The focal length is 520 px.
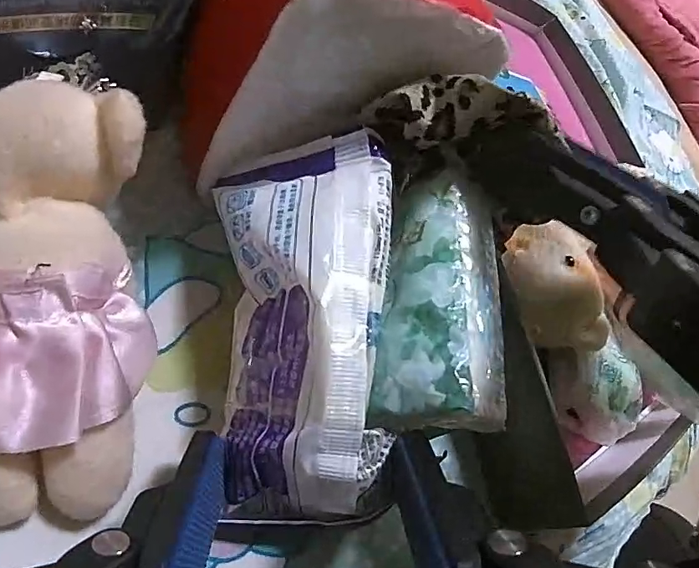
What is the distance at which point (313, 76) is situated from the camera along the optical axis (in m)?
0.118

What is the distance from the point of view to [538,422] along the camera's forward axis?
0.157 meters

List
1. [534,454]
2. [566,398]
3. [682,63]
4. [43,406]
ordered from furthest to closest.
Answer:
[682,63], [566,398], [534,454], [43,406]

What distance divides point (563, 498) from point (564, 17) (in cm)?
51.1

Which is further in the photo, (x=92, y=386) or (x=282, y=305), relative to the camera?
(x=282, y=305)

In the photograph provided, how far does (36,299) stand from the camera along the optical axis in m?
0.088

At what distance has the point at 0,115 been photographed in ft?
0.303

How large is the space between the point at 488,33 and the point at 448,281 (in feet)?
0.225

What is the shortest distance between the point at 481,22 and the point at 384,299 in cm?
7.8

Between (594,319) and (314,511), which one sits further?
(594,319)

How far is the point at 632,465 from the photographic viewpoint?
0.193 meters

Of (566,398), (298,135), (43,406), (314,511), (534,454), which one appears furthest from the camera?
(566,398)

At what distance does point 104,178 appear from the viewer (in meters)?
0.100

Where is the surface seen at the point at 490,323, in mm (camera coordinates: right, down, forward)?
(35, 9, 122)

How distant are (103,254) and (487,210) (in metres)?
0.098

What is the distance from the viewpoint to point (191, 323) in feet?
0.458

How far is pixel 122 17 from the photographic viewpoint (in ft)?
0.384

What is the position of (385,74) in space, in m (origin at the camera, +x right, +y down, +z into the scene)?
(0.010, -0.055, 0.126)

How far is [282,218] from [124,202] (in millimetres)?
55

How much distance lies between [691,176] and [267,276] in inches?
22.35

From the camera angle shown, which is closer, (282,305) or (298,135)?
(282,305)

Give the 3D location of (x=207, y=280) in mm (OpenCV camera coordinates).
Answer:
(-42, -1, 147)

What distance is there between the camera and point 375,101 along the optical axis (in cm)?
13.2
